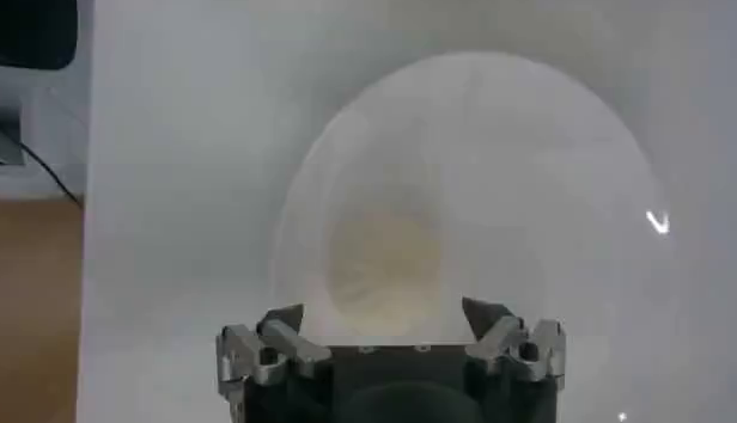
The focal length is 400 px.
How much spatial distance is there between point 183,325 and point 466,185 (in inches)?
8.28

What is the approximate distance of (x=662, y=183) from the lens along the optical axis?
33.4cm

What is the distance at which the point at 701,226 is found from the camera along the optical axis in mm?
343

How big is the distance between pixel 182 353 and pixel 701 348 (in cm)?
42.1

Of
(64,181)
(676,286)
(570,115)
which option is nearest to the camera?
(570,115)

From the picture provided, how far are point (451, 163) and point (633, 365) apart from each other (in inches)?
9.08

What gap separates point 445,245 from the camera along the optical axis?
28.4 cm

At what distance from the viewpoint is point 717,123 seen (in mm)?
349

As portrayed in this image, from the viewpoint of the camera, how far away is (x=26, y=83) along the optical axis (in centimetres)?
70.1

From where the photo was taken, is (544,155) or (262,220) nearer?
(262,220)

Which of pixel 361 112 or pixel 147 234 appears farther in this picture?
pixel 361 112

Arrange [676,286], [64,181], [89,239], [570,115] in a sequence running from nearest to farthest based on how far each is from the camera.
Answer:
1. [89,239]
2. [570,115]
3. [676,286]
4. [64,181]

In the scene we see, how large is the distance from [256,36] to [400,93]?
10.1cm

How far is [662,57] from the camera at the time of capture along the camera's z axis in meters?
0.336

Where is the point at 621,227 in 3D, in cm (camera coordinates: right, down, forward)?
(20.3, 1.3, 31.5)

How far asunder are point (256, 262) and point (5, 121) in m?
0.742

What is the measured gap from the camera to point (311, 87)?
266mm

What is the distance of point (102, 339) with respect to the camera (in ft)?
0.759

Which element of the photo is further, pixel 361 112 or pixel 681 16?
pixel 681 16

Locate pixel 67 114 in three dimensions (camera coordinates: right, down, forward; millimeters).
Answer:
(-554, -179, 725)

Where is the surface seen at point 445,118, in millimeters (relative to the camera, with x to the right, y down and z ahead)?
(55, -66, 283)

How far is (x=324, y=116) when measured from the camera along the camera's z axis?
0.268m

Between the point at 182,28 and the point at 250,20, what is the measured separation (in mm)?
42
